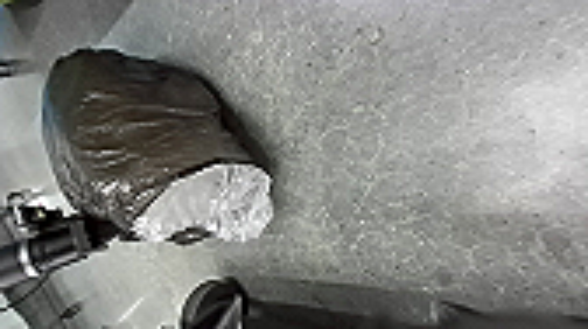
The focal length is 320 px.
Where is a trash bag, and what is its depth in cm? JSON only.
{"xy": [138, 138], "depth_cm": 38.4}
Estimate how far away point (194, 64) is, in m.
0.503
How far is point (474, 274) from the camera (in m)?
0.367
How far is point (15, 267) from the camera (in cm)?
44.6
